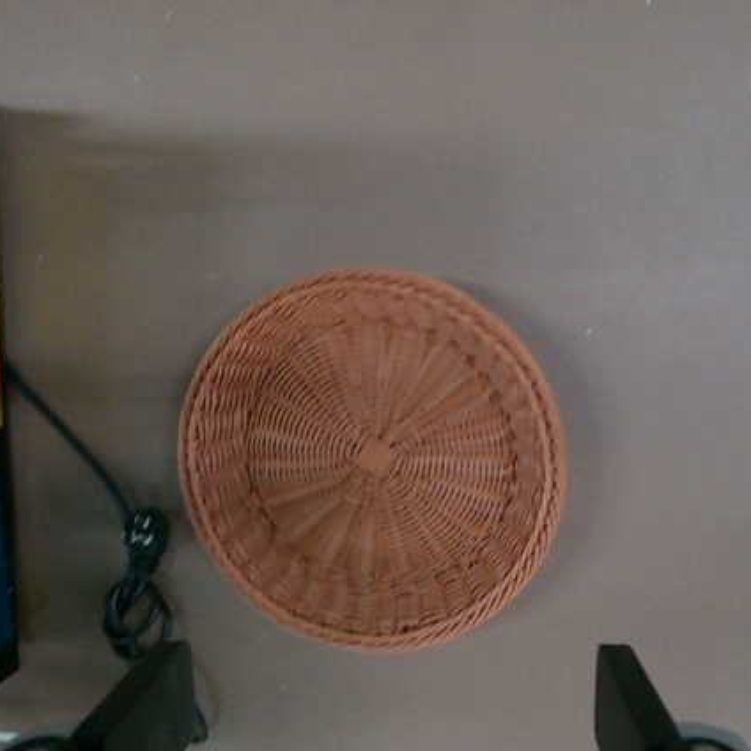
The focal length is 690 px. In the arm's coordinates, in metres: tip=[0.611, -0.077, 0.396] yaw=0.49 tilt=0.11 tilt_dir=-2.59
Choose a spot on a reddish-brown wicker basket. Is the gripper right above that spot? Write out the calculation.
Reddish-brown wicker basket: at (369, 456)
Spot straight below the gripper: (483, 418)
Gap right in the picture ≈ -0.091 m
Gap up in the picture ≈ -0.031 m
Picture right, in the arm's axes = (cos(yaw), sin(yaw)) = (cos(0.49), sin(0.49)) = (0.882, 0.471)
Picture up, in the arm's axes = (-sin(yaw), cos(yaw)) = (-0.471, 0.882)
Move = gap right · picture right + gap up · picture up = -0.091 · (0.882, 0.471) + (-0.031) · (-0.471, 0.882) = (-0.066, -0.070) m
Target = tip + move = (0.611, -0.077) + (-0.066, -0.070) = (0.545, -0.147) m
Distance to move = √((-0.066)² + (-0.070)²) = 0.096 m
Lined up (within 0.02 m)? 0.096 ≥ 0.02, so no
